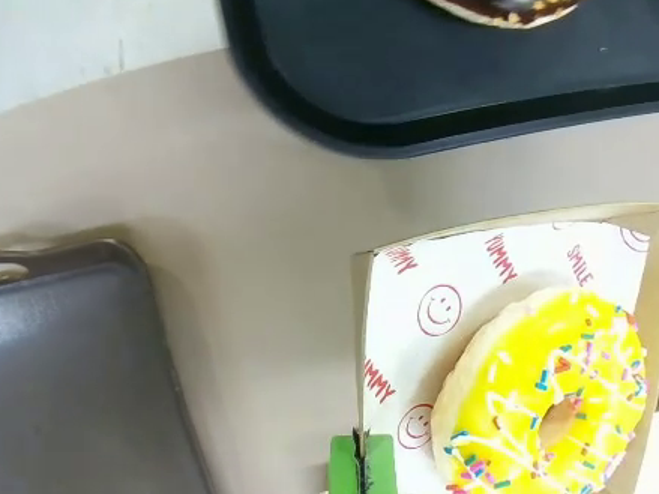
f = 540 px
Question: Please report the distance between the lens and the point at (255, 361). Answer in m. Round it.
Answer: Around 0.37 metres

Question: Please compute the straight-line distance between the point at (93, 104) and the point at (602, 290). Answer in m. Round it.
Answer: Around 0.32 metres

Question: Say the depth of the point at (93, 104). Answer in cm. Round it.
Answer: Around 34 centimetres

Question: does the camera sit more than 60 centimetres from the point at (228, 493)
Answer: No

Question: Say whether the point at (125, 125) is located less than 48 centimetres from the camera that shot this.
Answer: Yes

